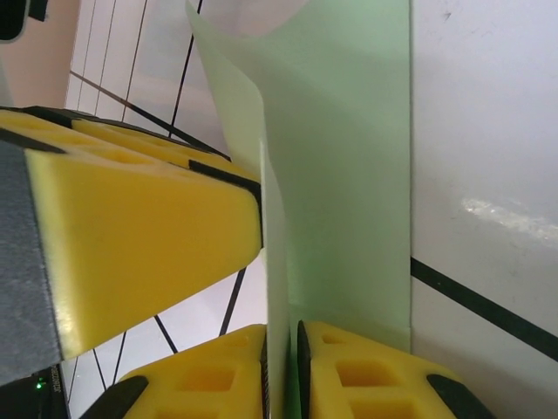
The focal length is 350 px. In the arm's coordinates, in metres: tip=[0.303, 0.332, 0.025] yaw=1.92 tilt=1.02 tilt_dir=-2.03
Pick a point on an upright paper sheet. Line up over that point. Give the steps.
Upright paper sheet: at (349, 175)
Spot straight below the gripper: (286, 340)
Gap right in the image ≈ 0.015 m
Gap up in the image ≈ 0.046 m
Image right, in the arm's axes = (cos(yaw), sin(yaw)) = (cos(1.92), sin(1.92)) = (-0.342, 0.940)
Image up, in the arm's axes = (-sin(yaw), cos(yaw)) = (-0.940, -0.342)
Move = gap right × image right + gap up × image up = 0.015 × (-0.342, 0.940) + 0.046 × (-0.940, -0.342) = (-0.048, -0.002) m
Goal = tip + move = (0.303, 0.332) + (-0.048, -0.002) = (0.255, 0.330) m
Distance to move = √((-0.048)² + (-0.002)²) = 0.048 m
Lined up before moving (within 0.02 m)? 0.048 ≥ 0.02, so no
